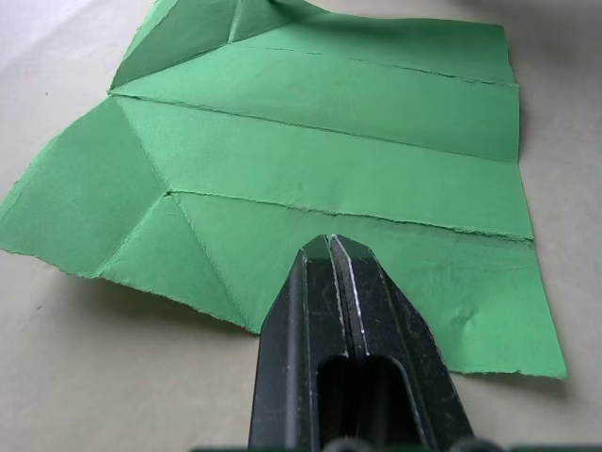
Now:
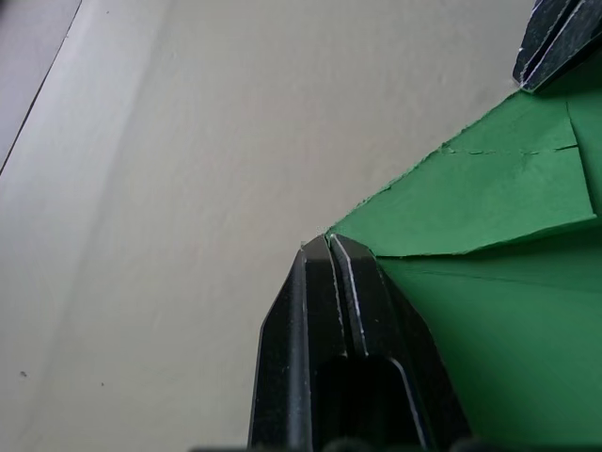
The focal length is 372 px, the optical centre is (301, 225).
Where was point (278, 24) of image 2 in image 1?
out of view
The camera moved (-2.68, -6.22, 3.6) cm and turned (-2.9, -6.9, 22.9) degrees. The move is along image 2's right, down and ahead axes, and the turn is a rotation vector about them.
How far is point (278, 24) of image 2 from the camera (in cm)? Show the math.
In image 1: out of view, so can't triangulate
Depth ≈ 15.8 cm
